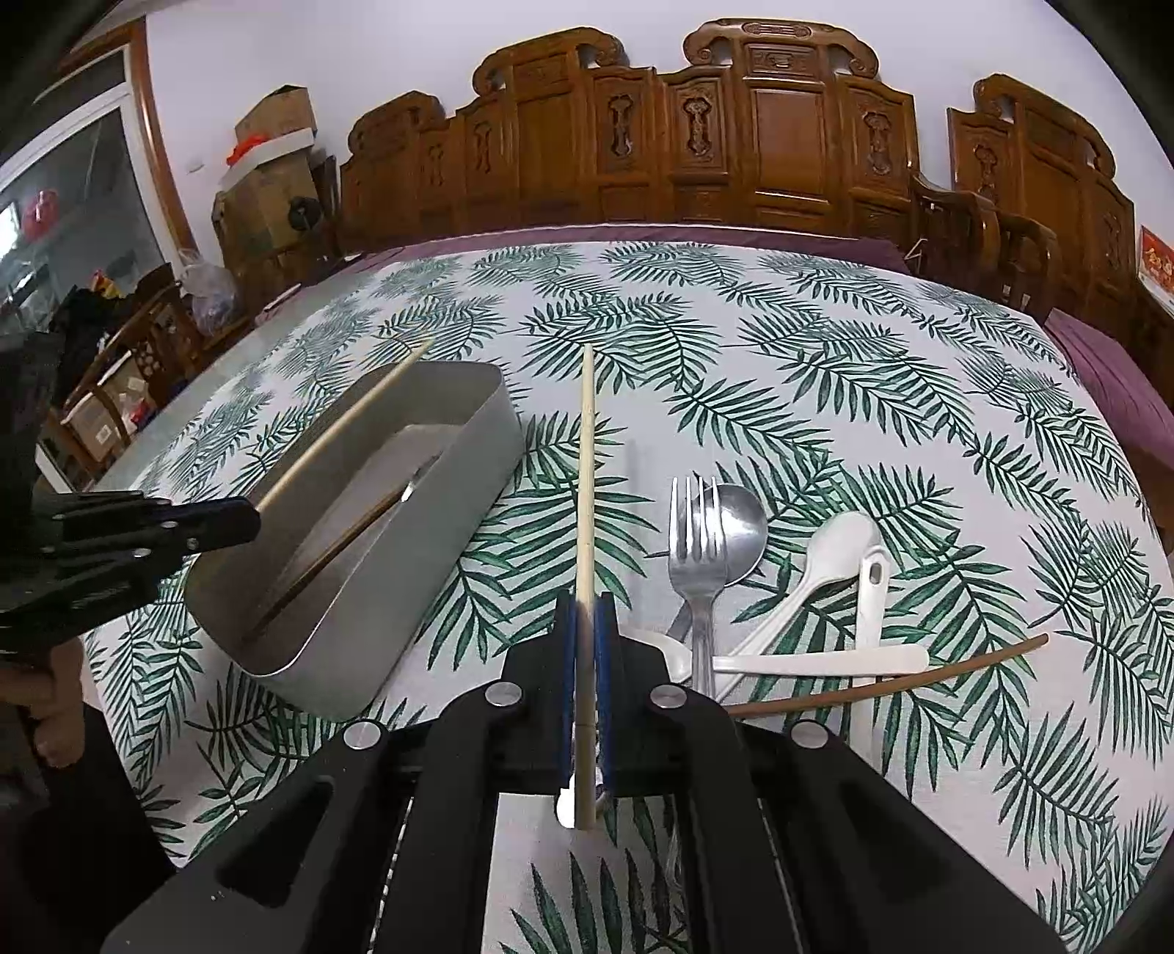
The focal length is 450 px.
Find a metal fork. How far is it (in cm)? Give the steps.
Pixel: (695, 568)
Endpoints: (673, 587), (723, 587)
Size in pixels = 723 - 673 = 50 px
Real size ~ 2.3 cm
Distance from the camera = focal length * real size / size in pixels = 450 * 2.3 / 50 = 20.7 cm
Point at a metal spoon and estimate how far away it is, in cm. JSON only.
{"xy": [743, 518], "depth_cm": 19.2}
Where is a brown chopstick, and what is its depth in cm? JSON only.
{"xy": [748, 710], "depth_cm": 15.2}
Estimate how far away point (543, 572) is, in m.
0.216
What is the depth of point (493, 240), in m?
1.192
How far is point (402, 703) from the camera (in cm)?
17.5
